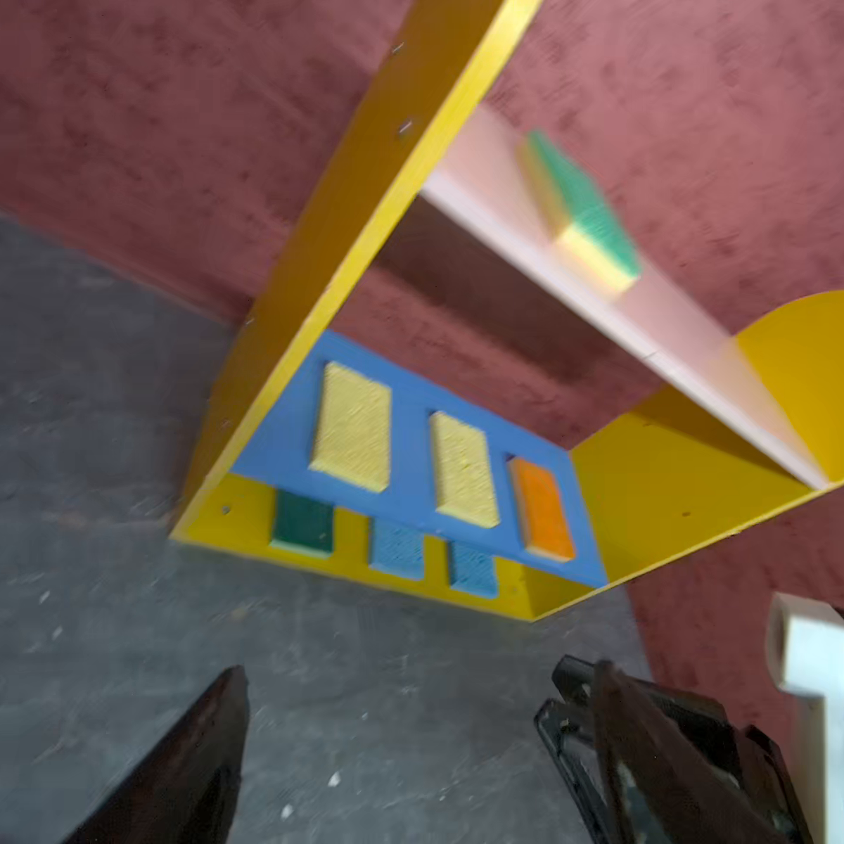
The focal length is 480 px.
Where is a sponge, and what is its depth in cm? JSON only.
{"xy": [581, 221], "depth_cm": 28.4}
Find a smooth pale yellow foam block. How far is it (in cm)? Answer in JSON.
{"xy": [351, 452], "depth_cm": 44.5}
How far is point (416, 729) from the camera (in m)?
0.510
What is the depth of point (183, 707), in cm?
39.8
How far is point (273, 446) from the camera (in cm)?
41.6
